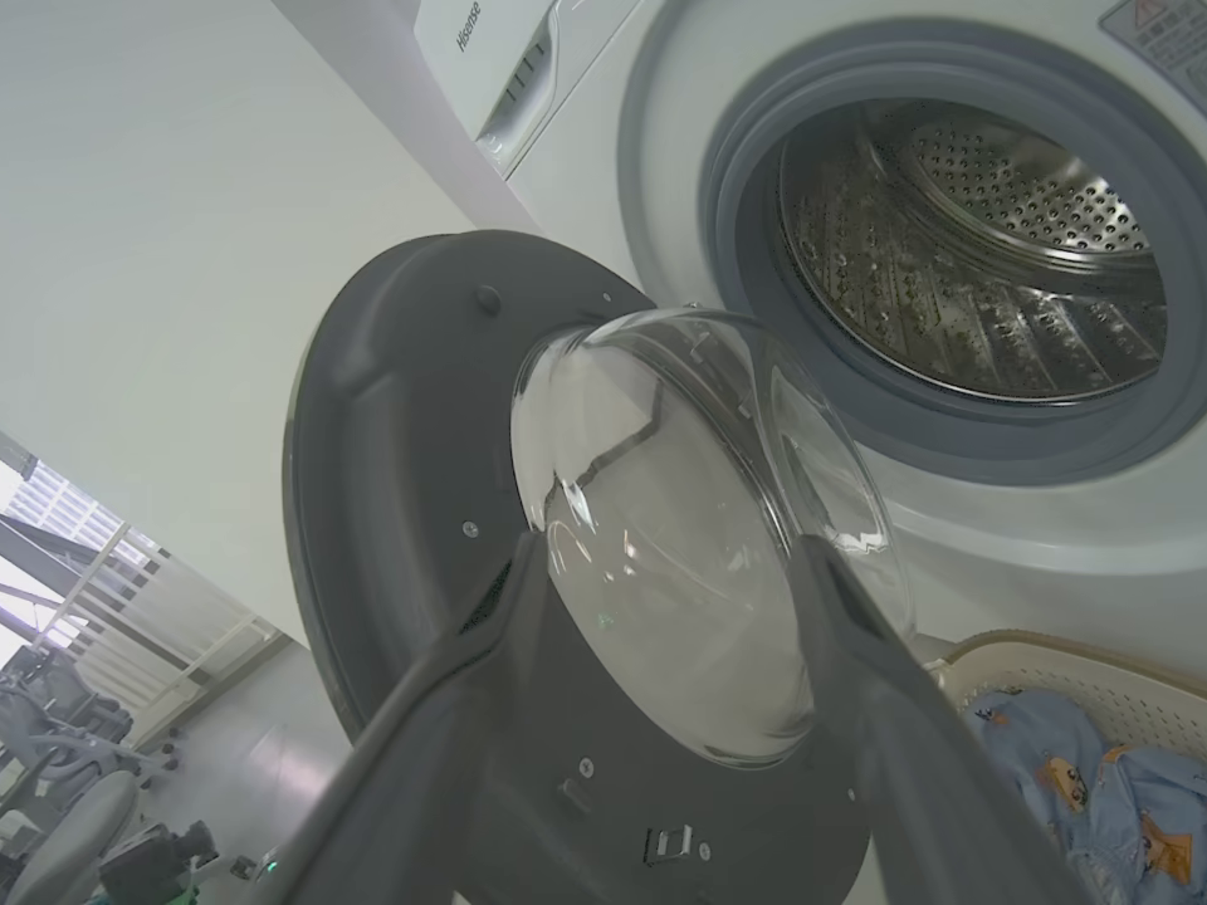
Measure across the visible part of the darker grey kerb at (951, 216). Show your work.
Real span ≈ 30.2 cm
Edge pixels: (792, 53), (1171, 442)
Apparent span = sqrt((1171 - 792)^2 + (442 - 53)^2) = 543 px
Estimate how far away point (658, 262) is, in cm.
52.7
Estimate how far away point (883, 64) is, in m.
0.29
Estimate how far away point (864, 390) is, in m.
0.55
